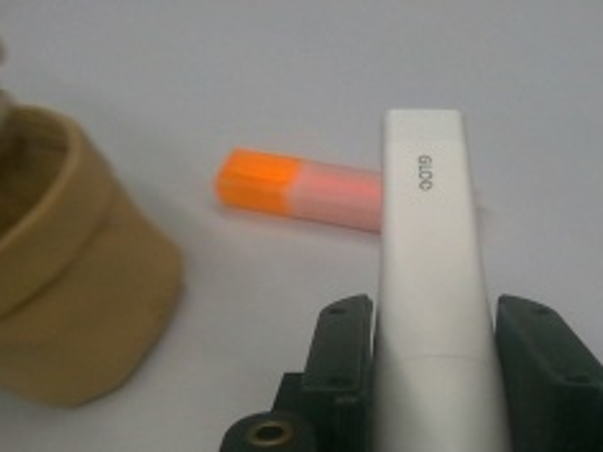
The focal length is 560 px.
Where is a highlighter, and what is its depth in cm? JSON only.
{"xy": [269, 185], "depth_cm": 23.8}
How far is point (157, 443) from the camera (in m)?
0.190
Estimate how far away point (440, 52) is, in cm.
31.2
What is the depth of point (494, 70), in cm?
29.9
